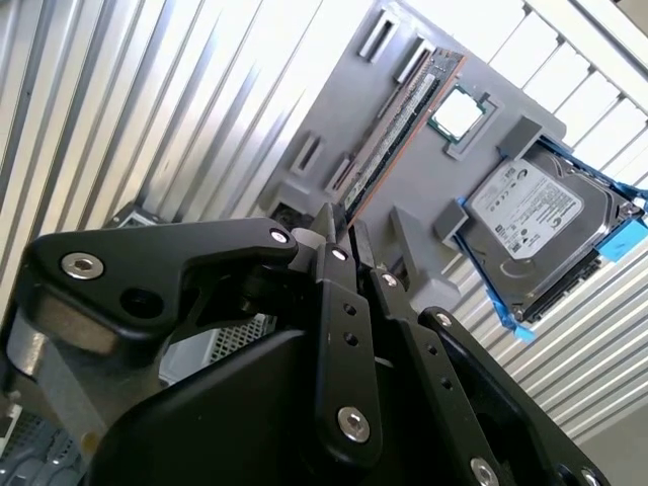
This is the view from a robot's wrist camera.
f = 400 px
depth reading for the processor chip seen at <461, 112> - 34 cm
point <140, 45>-to-point <477, 287> depth gap - 12 cm
greater camera distance (point <393, 357>, the hard drive seen at <537, 217>) - the hard drive seen at <537, 217>
